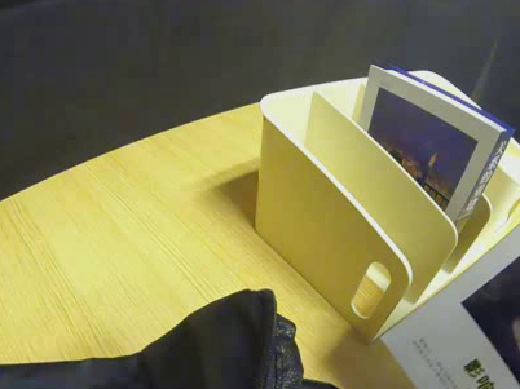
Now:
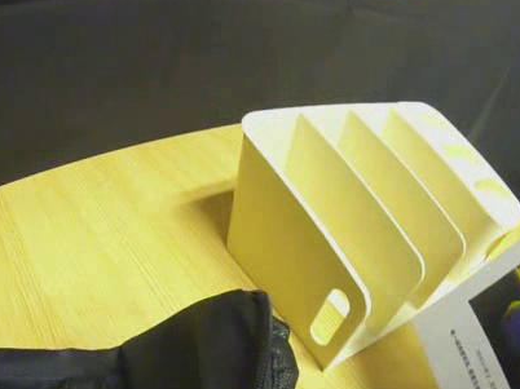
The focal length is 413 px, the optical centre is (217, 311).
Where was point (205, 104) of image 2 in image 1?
[212, 89]
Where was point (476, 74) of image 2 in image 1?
[471, 37]
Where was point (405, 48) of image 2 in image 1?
[399, 17]
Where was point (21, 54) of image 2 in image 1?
[21, 59]
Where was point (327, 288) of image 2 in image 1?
[365, 262]
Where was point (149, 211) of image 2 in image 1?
[172, 201]
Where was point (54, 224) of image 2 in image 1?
[79, 224]
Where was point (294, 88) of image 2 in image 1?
[298, 66]
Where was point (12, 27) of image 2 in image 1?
[8, 33]
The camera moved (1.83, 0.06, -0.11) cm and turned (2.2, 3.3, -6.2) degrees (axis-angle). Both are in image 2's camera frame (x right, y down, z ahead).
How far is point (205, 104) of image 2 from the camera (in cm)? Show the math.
Match in image 1: (212, 89)
Lens distortion: too large to triangulate
Estimated depth ≈ 57.8 cm
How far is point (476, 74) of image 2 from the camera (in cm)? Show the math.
Match in image 1: (471, 37)
Lens distortion: too large to triangulate
Estimated depth ≈ 76.4 cm
